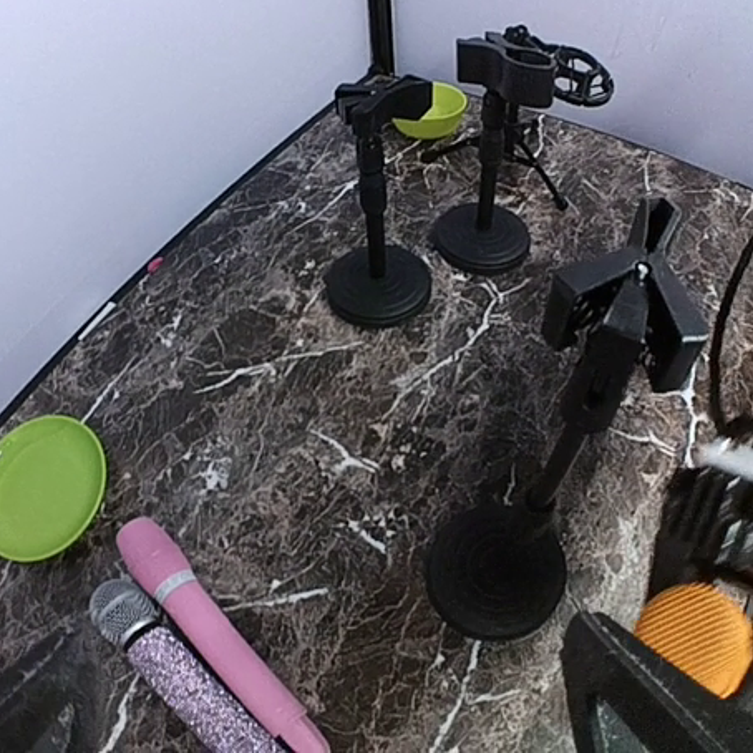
(1) Suppose the orange microphone seen at (x=690, y=624) and the purple glitter microphone seen at (x=123, y=612) swapped positions. From the camera's view, which side of the purple glitter microphone seen at (x=123, y=612) would the orange microphone seen at (x=690, y=624) sit on, left or right?
Solution: left
(2) If a crop mistakenly cut the orange microphone seen at (x=690, y=624) out of the photo, which half was removed, left or right?
Solution: right
(3) Suppose a person claims the purple glitter microphone seen at (x=123, y=612) is farther from the lens than the orange microphone seen at (x=690, y=624). Is that person wrong or right?
Solution: right
